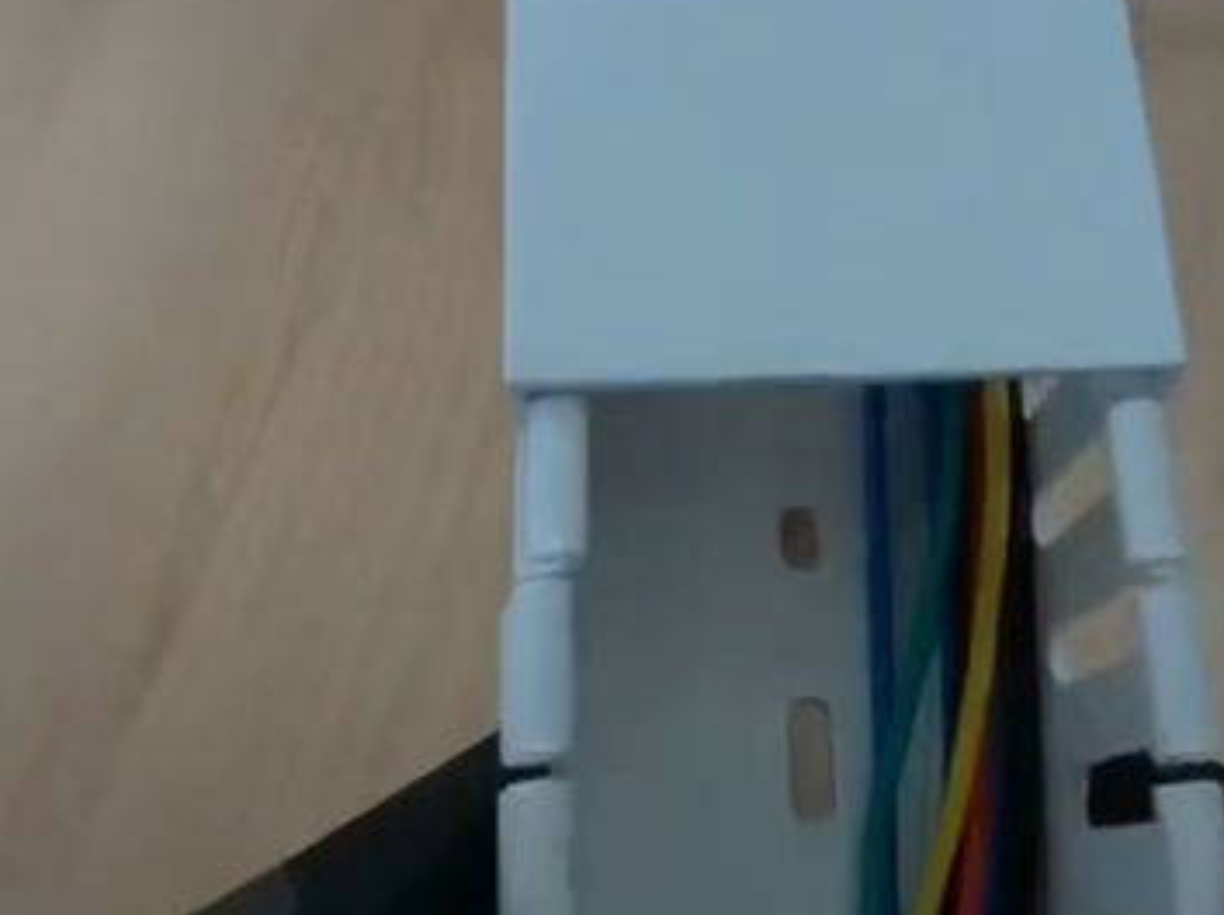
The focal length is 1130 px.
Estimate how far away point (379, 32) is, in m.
0.151
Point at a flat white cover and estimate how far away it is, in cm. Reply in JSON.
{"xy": [816, 161], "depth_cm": 8.9}
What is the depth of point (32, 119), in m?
0.146
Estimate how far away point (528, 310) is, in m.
0.083
